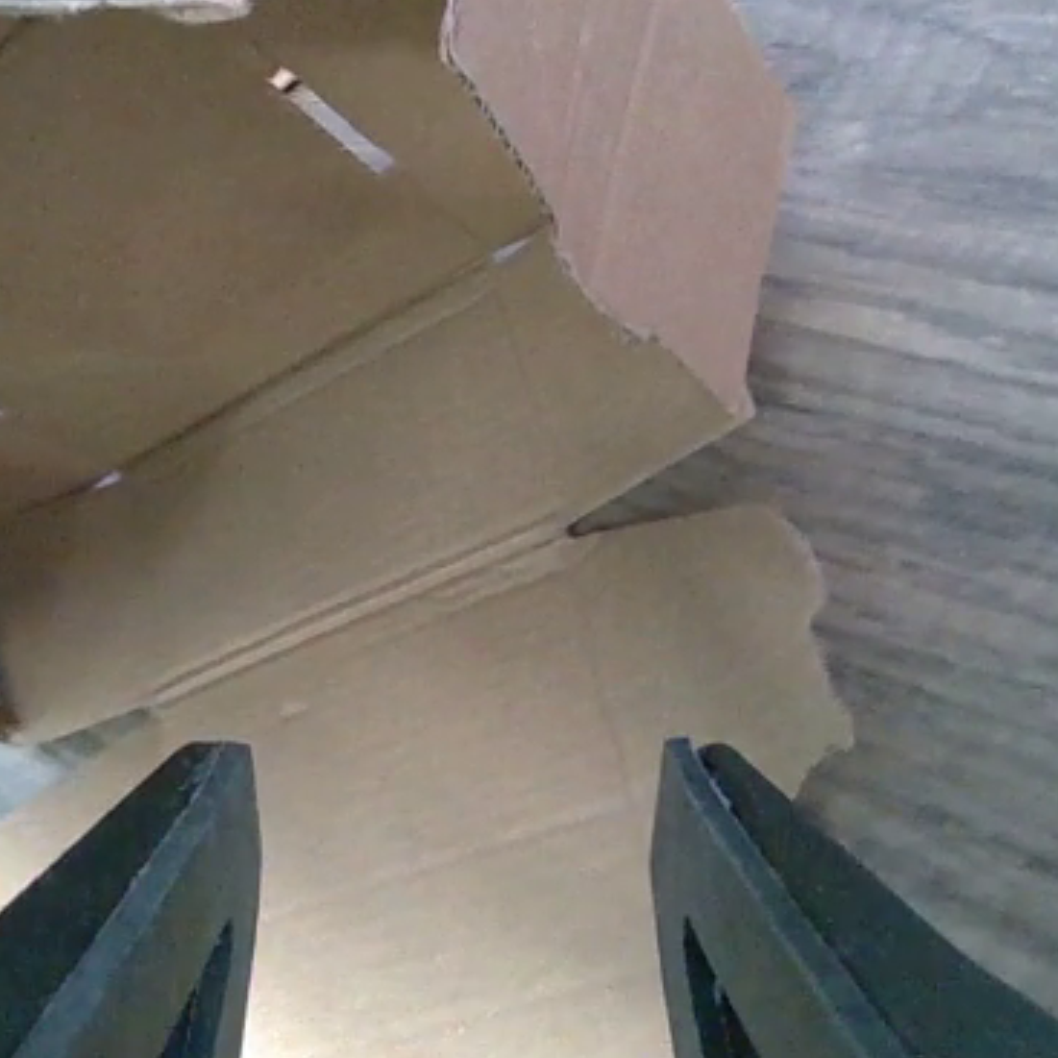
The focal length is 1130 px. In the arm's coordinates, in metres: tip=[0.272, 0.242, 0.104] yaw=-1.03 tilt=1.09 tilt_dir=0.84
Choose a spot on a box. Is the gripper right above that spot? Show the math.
Box: at (474, 753)
Spot straight below the gripper: (766, 944)
Error right in the picture ≈ -0.047 m
Error up in the picture ≈ 0.034 m
Picture right, in the arm's axes = (cos(yaw), sin(yaw)) = (cos(-1.03), sin(-1.03)) = (0.515, -0.857)
Picture up, in the arm's axes = (-sin(yaw), cos(yaw)) = (0.857, 0.515)
Move = error right × picture right + error up × picture up = -0.047 × (0.515, -0.857) + 0.034 × (0.857, 0.515) = (0.005, 0.058) m
Goal = tip + move = (0.272, 0.242) + (0.005, 0.058) = (0.277, 0.300) m
Length of the move = √(0.005² + 0.058²) = 0.058 m
Lined up (within 0.02 m)? 0.058 ≥ 0.02, so no
